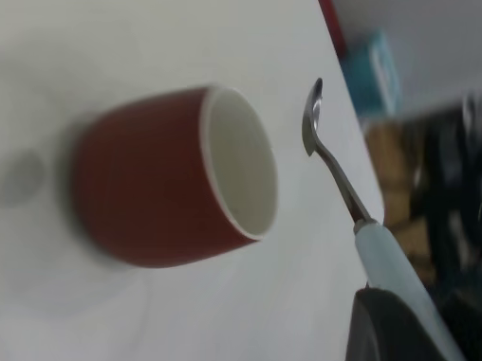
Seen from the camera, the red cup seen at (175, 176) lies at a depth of 26.4 cm.
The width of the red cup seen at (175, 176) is 10.9 cm.
